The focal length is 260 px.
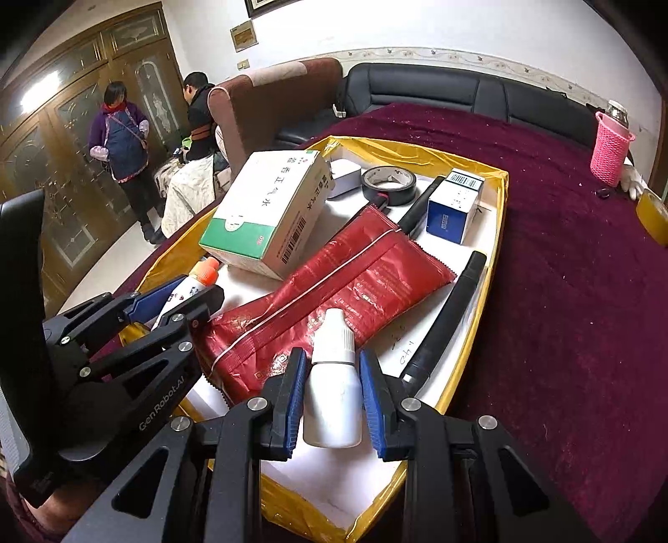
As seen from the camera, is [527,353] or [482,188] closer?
[527,353]

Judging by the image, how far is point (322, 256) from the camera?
0.159 metres

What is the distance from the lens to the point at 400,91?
111.3 centimetres

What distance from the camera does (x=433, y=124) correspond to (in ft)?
1.375

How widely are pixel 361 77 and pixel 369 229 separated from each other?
1.603 metres

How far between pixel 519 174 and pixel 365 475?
398 millimetres

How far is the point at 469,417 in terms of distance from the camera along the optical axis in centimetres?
11.7

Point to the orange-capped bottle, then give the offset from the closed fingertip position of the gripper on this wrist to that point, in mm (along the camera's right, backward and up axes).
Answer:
(196, 280), offset (-92, -30, 42)

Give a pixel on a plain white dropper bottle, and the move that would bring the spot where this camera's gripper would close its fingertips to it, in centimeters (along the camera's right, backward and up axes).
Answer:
[333, 393], offset (0.0, 3.0, -0.7)

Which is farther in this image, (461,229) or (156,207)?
(156,207)

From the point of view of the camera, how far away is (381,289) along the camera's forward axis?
148mm

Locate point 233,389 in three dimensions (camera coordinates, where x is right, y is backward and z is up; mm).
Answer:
(-52, -123, -54)

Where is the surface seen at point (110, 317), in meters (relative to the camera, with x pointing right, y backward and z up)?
(-0.143, -0.121, -0.019)

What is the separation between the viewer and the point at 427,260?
166mm

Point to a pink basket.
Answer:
[610, 146]

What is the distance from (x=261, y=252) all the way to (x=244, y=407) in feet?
0.351

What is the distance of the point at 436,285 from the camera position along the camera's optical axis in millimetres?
156

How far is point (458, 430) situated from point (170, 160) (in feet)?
9.466

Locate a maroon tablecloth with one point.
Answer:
(564,272)

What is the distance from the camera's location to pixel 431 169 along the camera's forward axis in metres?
0.249

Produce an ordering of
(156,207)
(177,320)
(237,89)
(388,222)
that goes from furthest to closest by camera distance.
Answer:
1. (156,207)
2. (237,89)
3. (388,222)
4. (177,320)
